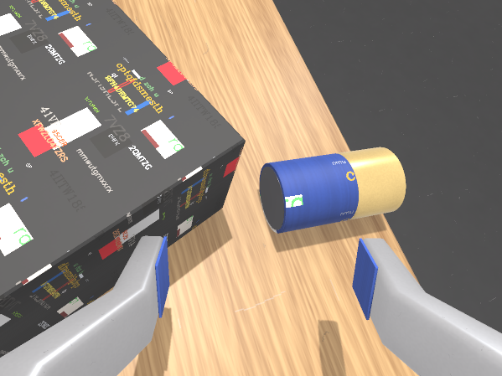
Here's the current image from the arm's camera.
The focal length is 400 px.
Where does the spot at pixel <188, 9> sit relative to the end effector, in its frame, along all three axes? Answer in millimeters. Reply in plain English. For the tool tip to get to the spot at pixel <188, 9>, move it 40 mm to the left, 81 mm up and 168 mm forward.
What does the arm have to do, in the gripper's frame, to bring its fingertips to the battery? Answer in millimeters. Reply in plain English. In the end effector's own frame, reaching the battery takes a move of 33 mm to the right, 7 mm up and 45 mm forward.
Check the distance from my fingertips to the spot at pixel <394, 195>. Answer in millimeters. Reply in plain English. From the fingertips, the distance to the spot at pixel <394, 195> comes to 84 mm.
